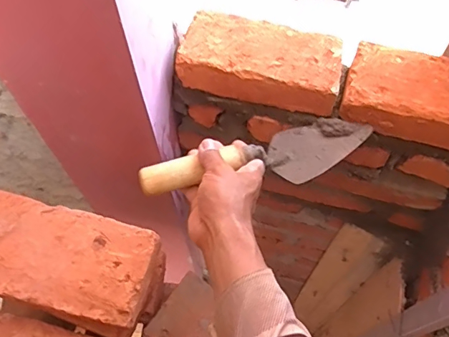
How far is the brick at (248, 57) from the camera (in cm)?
53.7
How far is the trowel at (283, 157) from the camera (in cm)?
50.3
